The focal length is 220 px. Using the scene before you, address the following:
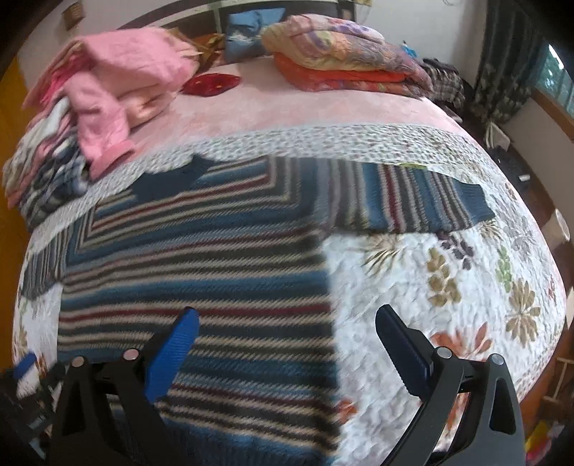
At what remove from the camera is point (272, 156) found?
0.39 m

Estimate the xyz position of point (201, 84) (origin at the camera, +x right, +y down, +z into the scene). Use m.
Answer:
(-0.320, -0.602, 0.618)

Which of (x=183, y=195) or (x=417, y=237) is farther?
(x=183, y=195)

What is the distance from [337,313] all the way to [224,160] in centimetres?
35.1

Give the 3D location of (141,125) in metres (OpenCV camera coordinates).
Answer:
(-0.479, -0.391, 0.530)

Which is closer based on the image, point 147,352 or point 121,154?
point 147,352

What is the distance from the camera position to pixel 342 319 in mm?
255

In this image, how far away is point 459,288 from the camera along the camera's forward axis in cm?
25.7

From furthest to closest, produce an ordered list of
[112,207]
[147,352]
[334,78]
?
[334,78] → [112,207] → [147,352]

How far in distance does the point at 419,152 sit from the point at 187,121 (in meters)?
0.61

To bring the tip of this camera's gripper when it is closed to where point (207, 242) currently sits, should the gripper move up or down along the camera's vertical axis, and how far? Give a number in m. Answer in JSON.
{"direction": "up", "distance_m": 0.038}

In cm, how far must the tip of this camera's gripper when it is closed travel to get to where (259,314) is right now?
13.7

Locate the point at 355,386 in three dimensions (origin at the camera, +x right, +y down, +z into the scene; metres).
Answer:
(0.081, 0.167, 0.211)

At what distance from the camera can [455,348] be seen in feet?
0.71

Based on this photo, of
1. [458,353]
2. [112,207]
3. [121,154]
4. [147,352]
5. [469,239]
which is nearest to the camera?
[147,352]

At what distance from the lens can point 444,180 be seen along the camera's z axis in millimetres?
369

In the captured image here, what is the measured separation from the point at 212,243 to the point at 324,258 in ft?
0.51

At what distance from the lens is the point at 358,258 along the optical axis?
11.55 inches

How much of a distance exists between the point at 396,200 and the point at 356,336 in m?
0.23

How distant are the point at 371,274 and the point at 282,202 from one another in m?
0.17

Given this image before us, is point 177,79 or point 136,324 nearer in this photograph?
point 136,324

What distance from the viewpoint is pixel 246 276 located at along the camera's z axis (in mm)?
277

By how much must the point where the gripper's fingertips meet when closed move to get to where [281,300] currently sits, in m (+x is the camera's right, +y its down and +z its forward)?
(-0.008, 0.031, 0.131)

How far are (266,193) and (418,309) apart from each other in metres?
0.28

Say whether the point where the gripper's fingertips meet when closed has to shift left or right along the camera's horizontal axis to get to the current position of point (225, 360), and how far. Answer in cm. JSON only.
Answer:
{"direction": "left", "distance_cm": 7.4}

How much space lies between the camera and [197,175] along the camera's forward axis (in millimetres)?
368

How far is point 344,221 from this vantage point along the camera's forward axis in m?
0.30
